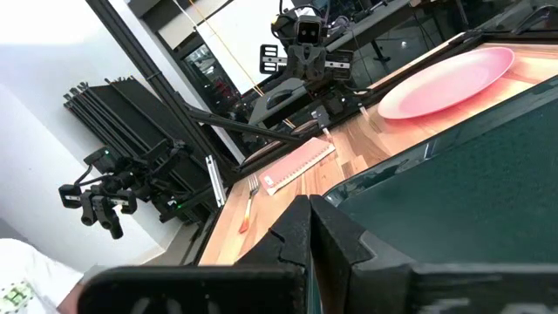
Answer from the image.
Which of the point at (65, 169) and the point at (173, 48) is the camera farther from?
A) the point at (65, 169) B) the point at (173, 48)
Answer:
B
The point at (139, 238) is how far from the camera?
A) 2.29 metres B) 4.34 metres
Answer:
A
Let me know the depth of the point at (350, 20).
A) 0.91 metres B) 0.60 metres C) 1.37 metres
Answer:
C
